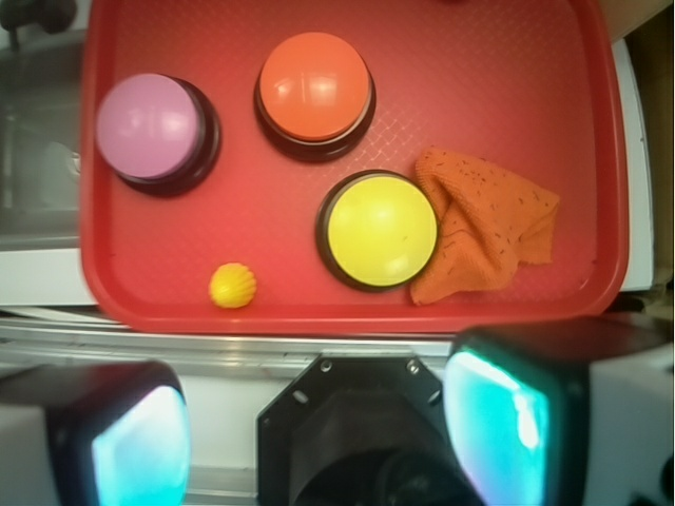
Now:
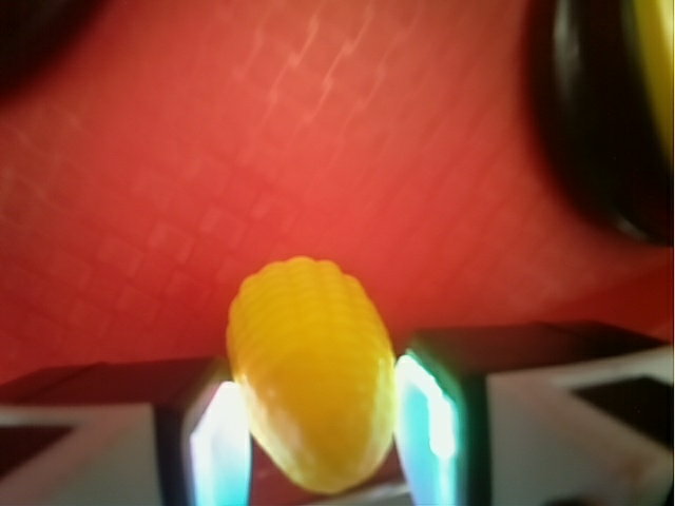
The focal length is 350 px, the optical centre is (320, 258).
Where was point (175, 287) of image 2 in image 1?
[198, 260]
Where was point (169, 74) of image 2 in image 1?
[215, 203]
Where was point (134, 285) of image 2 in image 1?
[187, 256]
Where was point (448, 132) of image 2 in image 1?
[288, 237]
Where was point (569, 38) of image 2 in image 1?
[320, 219]
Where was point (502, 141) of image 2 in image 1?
[305, 244]
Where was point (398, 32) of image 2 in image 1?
[279, 206]
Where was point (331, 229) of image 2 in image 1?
[247, 256]
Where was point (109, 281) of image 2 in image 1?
[180, 253]
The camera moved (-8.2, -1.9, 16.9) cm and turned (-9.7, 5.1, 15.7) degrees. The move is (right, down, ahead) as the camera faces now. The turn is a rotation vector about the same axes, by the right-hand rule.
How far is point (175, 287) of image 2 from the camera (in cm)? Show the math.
Match in image 1: (198, 260)
Lens distortion: small
Corrected for the turn = (198, 260) rotated by (9.7, -5.1, -15.7) degrees = (159, 239)
Shift in y = 239 - 287 = -48 px
Pixels from centre = 239 - 258 = -19 px
Depth = (focal length · move down - pixels from centre · move ahead) / shift = (350 · (-1.9) - (-19) · 16.9) / (-48) = (-665 - (-321.1)) / (-48) = -343.9 / (-48) = 7.2 cm
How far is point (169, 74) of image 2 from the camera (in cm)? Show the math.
Match in image 1: (215, 203)
Lens distortion: too large to triangulate
Depth by eye ≈ 6.6 cm
